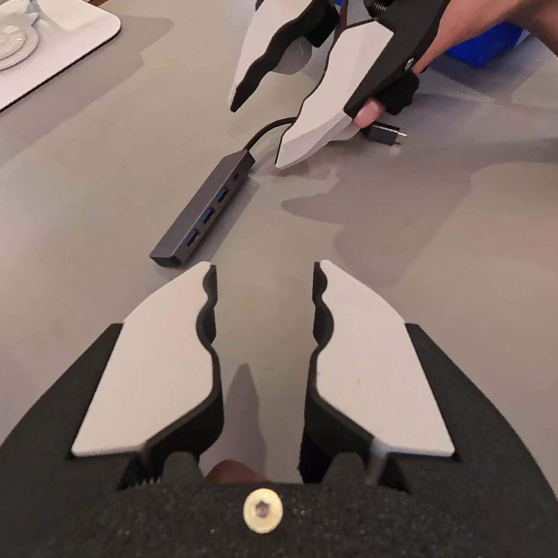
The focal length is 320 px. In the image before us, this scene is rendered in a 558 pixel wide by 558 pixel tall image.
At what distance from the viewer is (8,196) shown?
254 millimetres

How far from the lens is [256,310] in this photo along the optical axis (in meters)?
0.205

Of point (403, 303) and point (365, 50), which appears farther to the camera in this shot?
point (403, 303)

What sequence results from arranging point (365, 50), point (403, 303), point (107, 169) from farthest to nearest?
point (107, 169), point (403, 303), point (365, 50)

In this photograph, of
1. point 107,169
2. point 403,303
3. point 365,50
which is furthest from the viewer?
point 107,169

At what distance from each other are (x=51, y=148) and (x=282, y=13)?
0.222 m

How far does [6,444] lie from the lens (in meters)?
0.059

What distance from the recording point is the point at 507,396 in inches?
7.05

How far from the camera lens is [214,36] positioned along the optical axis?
1.132ft

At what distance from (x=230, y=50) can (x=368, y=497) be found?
1.289ft

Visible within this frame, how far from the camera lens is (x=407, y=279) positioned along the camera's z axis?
213 millimetres

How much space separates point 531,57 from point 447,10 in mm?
198

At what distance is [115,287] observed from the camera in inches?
8.47

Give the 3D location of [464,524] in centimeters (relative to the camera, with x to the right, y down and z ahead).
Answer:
(2.9, 3.9, 5.1)

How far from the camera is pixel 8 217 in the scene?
24.5 centimetres

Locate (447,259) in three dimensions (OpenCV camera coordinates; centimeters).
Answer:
(11.2, -1.2, 21.9)

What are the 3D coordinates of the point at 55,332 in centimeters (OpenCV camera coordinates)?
(-14.6, 3.5, 20.2)

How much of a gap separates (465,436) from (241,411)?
0.136m

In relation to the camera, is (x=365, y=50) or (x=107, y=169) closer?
(x=365, y=50)

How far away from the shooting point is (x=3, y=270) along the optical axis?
0.731 ft

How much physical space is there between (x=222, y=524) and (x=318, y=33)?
262mm

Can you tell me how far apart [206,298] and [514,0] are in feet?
0.794
